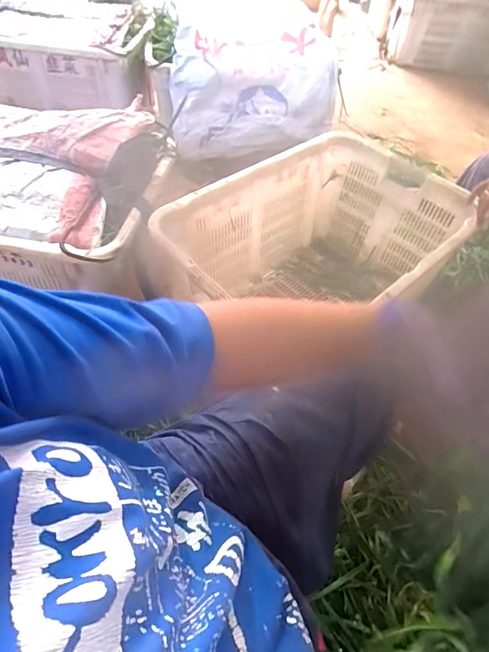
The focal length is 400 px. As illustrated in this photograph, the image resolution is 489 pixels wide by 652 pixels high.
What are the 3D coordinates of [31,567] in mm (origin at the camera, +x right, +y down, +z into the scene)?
(-94, 107, 179)

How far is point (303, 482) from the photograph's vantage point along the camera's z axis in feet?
1.456

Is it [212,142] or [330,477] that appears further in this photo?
[212,142]

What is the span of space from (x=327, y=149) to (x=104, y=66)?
2.972 feet

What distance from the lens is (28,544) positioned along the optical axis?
0.595 feet

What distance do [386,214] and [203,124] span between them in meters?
0.720

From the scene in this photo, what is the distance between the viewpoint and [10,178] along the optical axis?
0.857 meters

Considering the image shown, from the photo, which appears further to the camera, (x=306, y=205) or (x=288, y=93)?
(x=288, y=93)

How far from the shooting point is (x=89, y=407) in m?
0.256

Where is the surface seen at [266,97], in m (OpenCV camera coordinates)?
(0.076, -0.799, 1.412)

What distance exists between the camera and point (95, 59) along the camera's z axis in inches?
56.57

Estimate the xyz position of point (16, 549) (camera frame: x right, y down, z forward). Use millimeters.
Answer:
(-100, 98, 178)

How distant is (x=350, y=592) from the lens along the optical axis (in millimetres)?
625

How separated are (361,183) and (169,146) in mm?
560

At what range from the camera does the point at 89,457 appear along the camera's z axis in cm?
22.8

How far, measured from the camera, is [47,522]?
0.189 metres

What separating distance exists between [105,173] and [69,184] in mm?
87

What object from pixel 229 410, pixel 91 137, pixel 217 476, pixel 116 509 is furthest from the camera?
pixel 91 137

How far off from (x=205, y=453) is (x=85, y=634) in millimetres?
287

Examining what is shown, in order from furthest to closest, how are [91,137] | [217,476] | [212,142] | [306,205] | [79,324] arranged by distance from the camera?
[212,142] > [306,205] > [91,137] > [217,476] > [79,324]

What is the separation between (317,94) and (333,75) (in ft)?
0.243

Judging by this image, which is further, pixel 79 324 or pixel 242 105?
pixel 242 105

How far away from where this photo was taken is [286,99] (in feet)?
4.652
